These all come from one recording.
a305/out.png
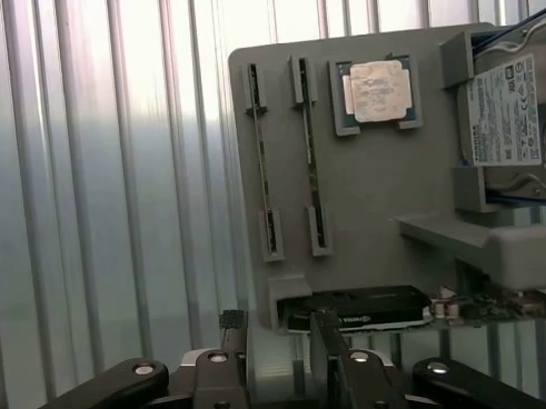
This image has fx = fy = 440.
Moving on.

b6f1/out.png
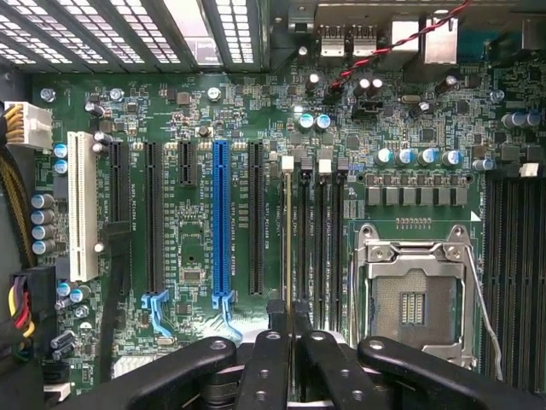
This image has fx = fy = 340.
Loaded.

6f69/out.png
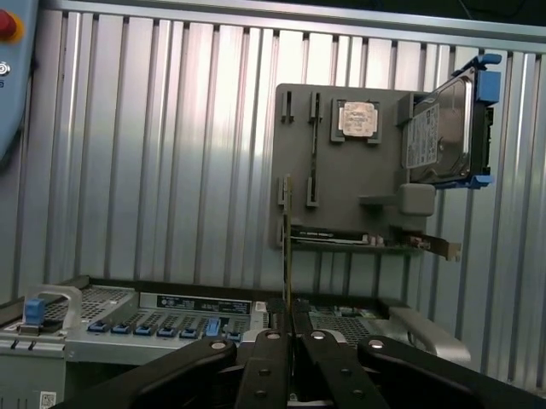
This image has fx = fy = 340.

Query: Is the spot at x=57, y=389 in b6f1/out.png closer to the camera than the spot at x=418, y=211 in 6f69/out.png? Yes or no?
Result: Yes.
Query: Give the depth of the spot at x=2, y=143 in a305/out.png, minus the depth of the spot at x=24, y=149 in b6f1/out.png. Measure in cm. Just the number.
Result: 13.7
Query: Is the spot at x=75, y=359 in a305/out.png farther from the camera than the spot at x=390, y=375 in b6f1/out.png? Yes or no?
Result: Yes.
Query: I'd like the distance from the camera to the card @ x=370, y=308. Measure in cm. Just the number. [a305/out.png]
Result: 27.6
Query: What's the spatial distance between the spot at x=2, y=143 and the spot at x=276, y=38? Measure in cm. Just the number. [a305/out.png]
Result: 22.7
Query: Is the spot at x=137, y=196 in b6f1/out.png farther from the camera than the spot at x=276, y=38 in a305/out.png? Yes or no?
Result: No.
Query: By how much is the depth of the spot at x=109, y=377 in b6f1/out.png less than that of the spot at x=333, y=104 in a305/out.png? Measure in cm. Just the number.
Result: 11.7
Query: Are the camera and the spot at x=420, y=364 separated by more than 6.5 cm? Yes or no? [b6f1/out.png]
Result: Yes.
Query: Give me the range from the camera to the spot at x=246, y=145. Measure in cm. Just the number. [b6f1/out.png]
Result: 20.2
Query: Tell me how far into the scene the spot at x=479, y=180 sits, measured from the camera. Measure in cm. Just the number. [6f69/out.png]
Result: 28.5
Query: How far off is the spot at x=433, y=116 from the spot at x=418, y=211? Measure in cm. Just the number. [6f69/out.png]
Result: 12.2
